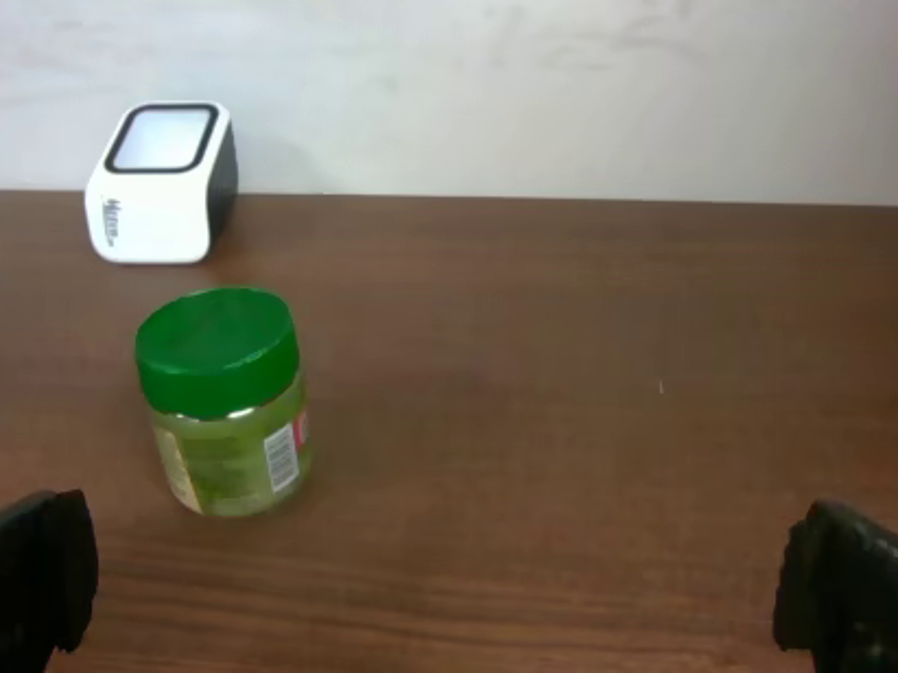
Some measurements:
**Question:** I need the distance between the fingertips and the jar near (217, 341).
A. 33.8cm
B. 21.3cm
**Answer:** B. 21.3cm

**Question:** how far from the barcode near (280, 446) are the gripper tips right now
A. 11.1cm
B. 5.6cm
C. 22.2cm
D. 44.2cm
**Answer:** C. 22.2cm

